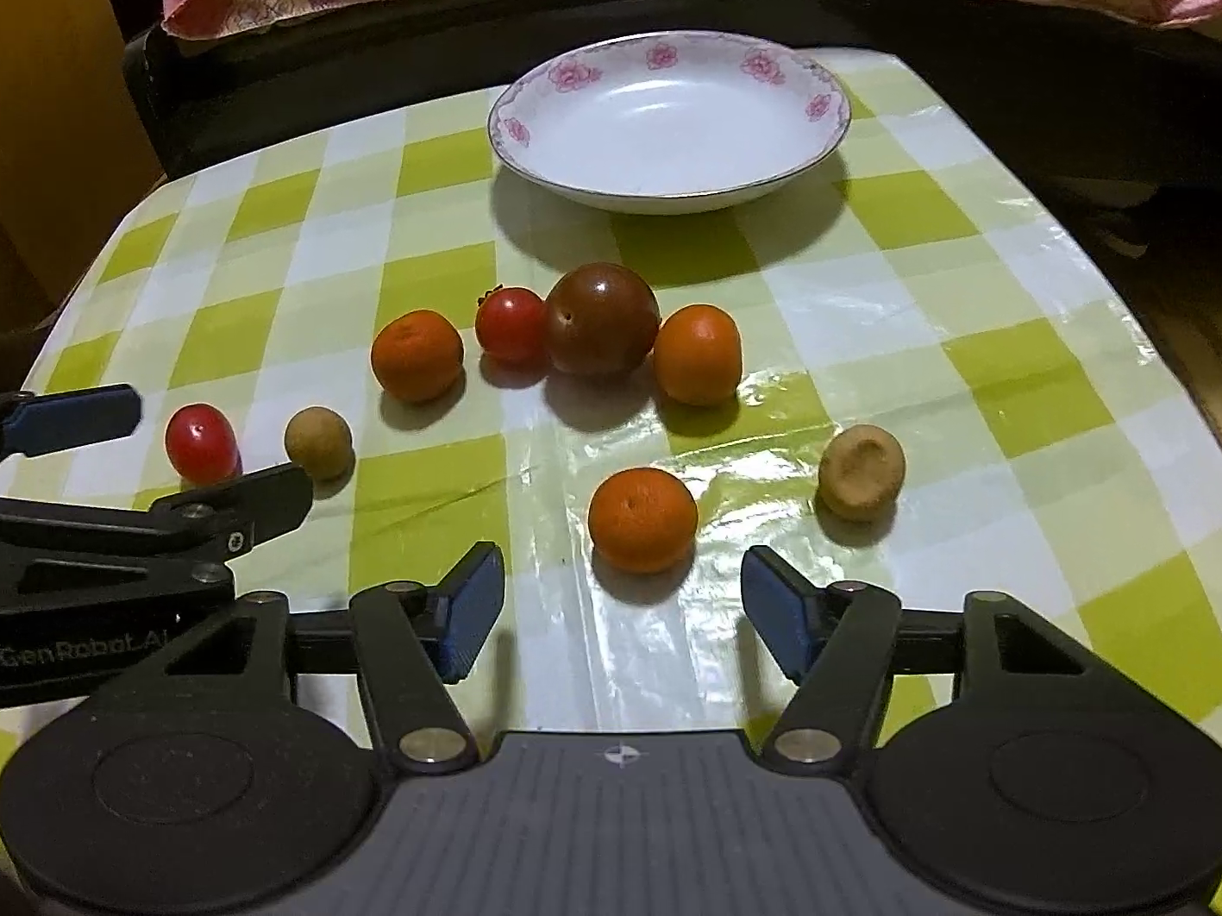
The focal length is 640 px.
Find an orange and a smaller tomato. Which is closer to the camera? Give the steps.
Orange: pixel (642, 520), depth ≈ 17.4 cm
Smaller tomato: pixel (512, 324), depth ≈ 23.0 cm
Comparison: 17.4 < 23.0
Closer to the camera: orange
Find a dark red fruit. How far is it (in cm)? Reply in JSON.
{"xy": [603, 317], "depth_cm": 20.7}
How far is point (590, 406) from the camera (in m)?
0.227
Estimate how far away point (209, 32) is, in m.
0.330
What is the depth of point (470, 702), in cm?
16.5
